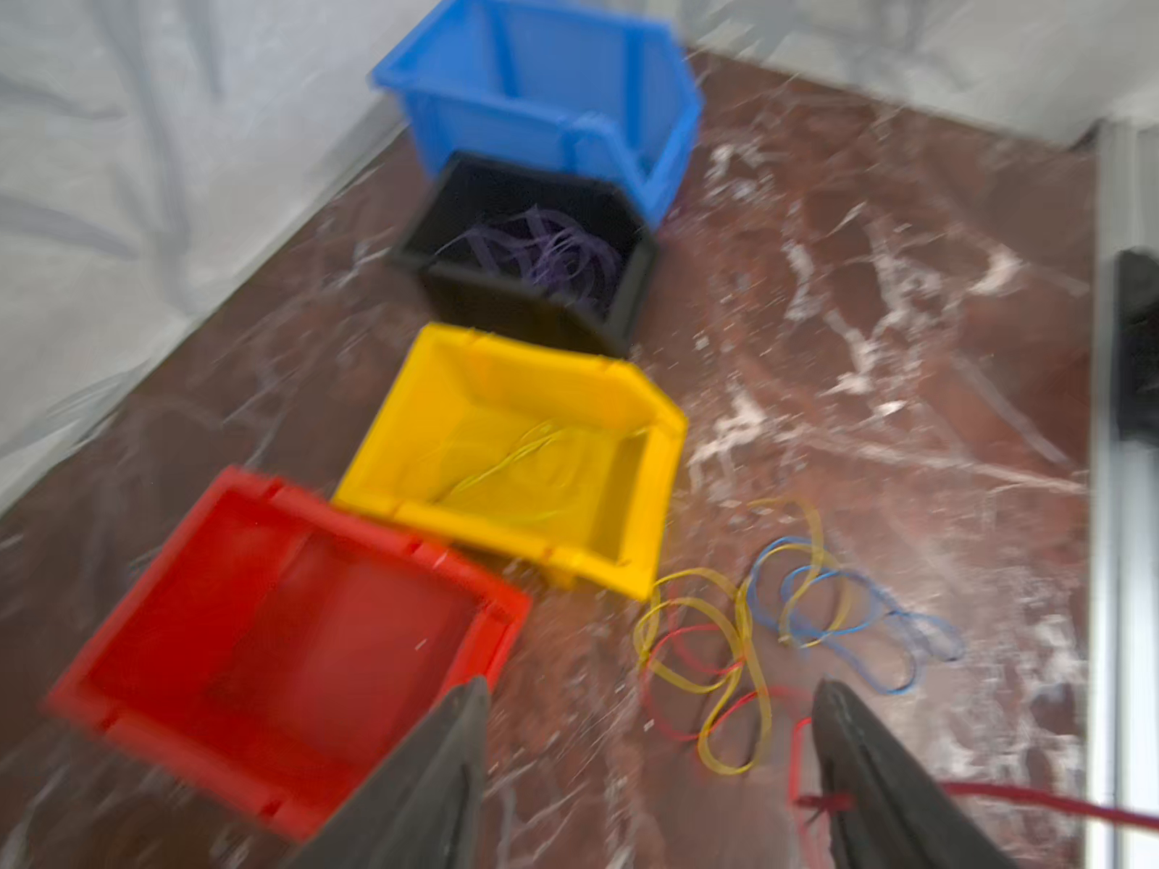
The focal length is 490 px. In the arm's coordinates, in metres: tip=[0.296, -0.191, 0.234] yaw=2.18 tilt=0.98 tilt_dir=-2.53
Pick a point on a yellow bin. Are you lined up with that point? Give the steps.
Yellow bin: pixel (521, 447)
Going straight down, the gripper lands at: (646, 717)
Gap right in the image ≈ -0.095 m
Gap up in the image ≈ 0.168 m
Image right, in the arm's axes = (cos(yaw), sin(yaw)) = (cos(2.18), sin(2.18)) = (-0.572, 0.820)
Image up, in the arm's axes = (-sin(yaw), cos(yaw)) = (-0.820, -0.572)
Move = gap right × image right + gap up × image up = -0.095 × (-0.572, 0.820) + 0.168 × (-0.820, -0.572) = (-0.083, -0.174) m
Target = tip + move = (0.296, -0.191) + (-0.083, -0.174) = (0.213, -0.365) m
Distance to move = √((-0.083)² + (-0.174)²) = 0.193 m
Lined up (within 0.02 m)? 0.193 ≥ 0.02, so no
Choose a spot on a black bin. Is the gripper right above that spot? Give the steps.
Black bin: pixel (487, 188)
Going straight down, the gripper lands at: (646, 717)
Gap right in the image ≈ -0.135 m
Gap up in the image ≈ 0.365 m
Image right, in the arm's axes = (cos(yaw), sin(yaw)) = (cos(2.18), sin(2.18)) = (-0.572, 0.820)
Image up, in the arm's axes = (-sin(yaw), cos(yaw)) = (-0.820, -0.572)
Move = gap right × image right + gap up × image up = -0.135 × (-0.572, 0.820) + 0.365 × (-0.820, -0.572) = (-0.222, -0.319) m
Target = tip + move = (0.296, -0.191) + (-0.222, -0.319) = (0.074, -0.510) m
Distance to move = √((-0.222)² + (-0.319)²) = 0.389 m
Lined up (within 0.02 m)? 0.389 ≥ 0.02, so no
